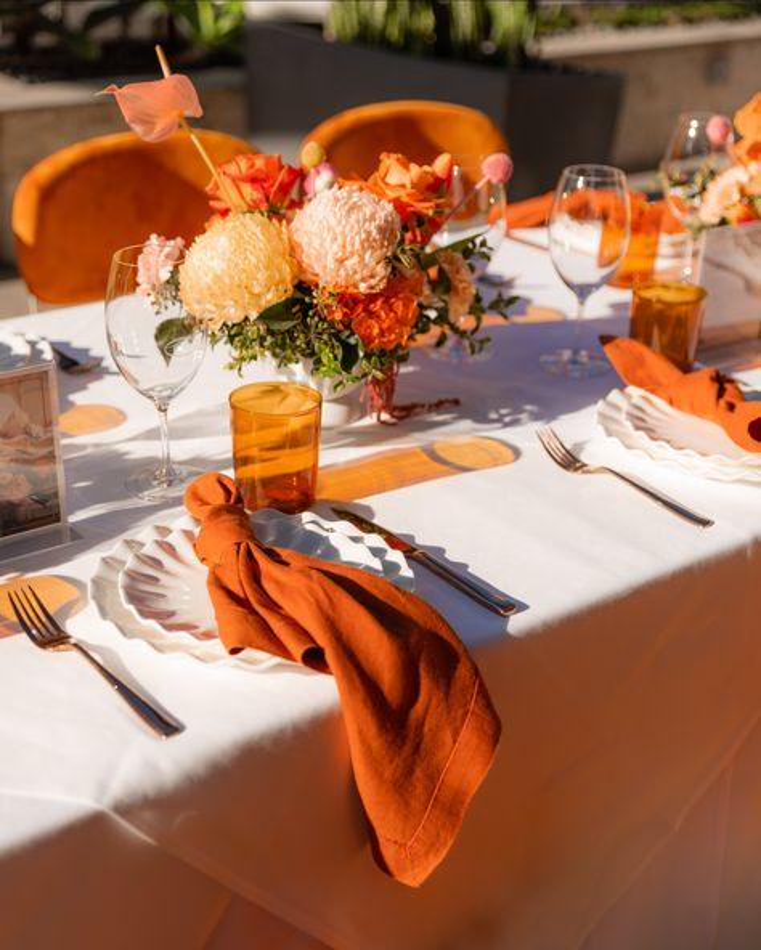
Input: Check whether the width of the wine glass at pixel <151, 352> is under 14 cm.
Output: Yes
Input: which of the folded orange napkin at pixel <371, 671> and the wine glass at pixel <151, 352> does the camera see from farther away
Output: The wine glass
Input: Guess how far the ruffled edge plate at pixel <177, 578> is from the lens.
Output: Approximately 152 cm
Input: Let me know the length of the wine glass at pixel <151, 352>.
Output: Approximately 22 cm
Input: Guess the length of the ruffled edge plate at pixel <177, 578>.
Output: Approximately 25 cm
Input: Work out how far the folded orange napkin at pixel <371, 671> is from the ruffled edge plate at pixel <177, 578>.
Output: Approximately 20 cm
